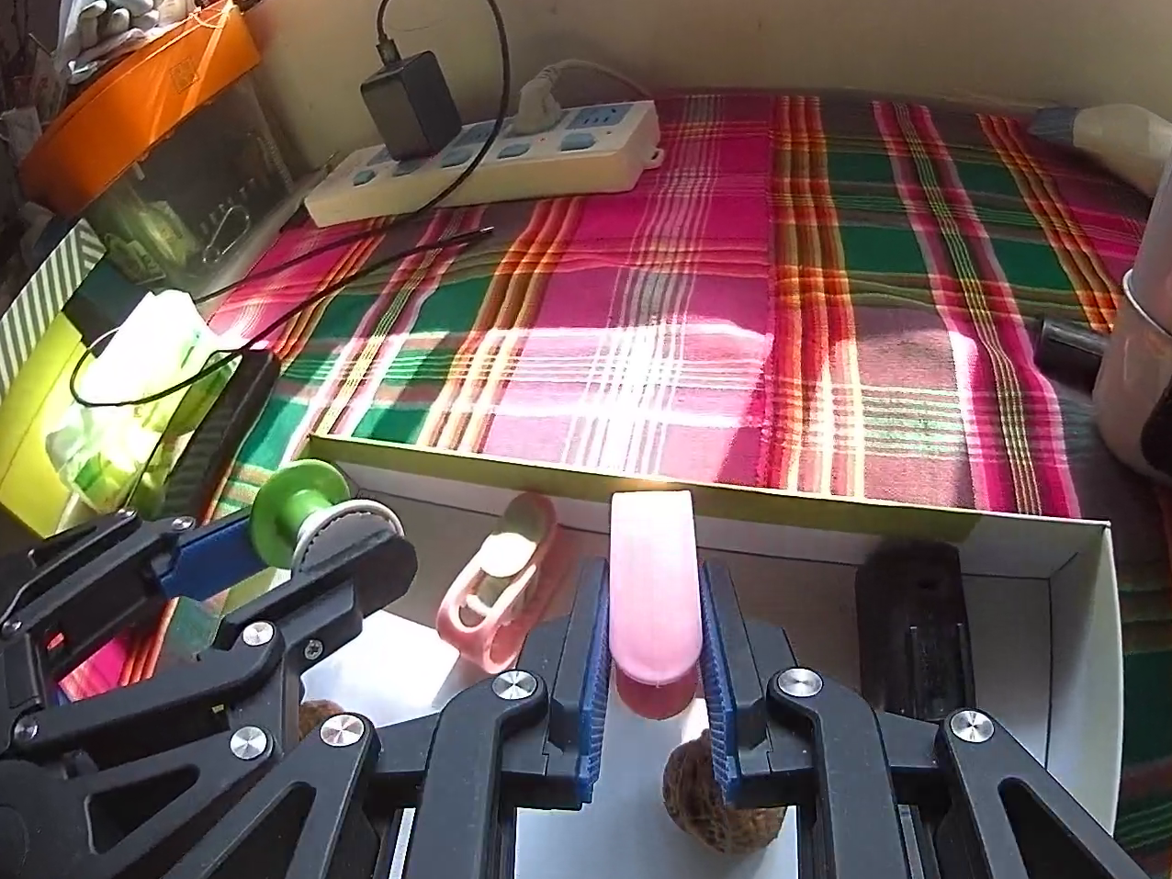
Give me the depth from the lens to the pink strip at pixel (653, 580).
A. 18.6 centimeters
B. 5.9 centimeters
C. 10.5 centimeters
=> C
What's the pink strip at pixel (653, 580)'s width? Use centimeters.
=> 1.7 centimeters
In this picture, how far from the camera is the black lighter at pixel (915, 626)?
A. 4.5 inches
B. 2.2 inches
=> A
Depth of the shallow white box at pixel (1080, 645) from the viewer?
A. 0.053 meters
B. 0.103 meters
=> B
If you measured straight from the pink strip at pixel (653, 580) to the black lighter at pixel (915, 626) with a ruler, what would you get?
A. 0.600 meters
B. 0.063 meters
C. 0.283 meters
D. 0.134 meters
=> B
